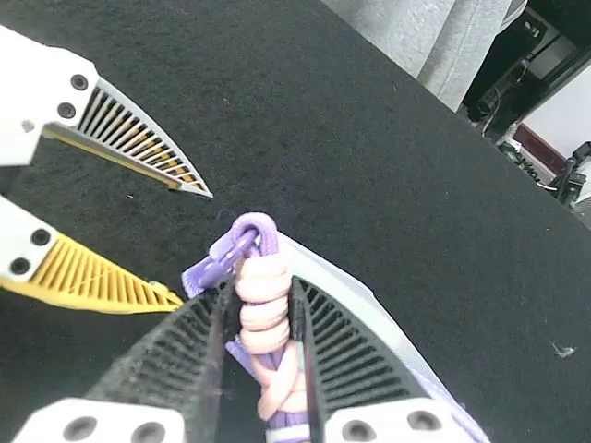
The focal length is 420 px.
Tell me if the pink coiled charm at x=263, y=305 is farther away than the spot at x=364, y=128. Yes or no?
no

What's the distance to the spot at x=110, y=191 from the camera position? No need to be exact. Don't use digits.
three hundred twenty-seven millimetres

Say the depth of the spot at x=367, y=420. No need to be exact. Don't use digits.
seventy-four millimetres

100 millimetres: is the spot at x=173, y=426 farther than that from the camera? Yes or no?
no

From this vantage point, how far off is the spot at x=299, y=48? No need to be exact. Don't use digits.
four hundred sixty-one millimetres

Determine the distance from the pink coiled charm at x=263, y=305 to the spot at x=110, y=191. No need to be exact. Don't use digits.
two hundred forty-eight millimetres

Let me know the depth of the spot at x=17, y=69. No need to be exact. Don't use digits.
one hundred twenty-nine millimetres

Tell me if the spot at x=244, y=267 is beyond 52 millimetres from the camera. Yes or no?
yes

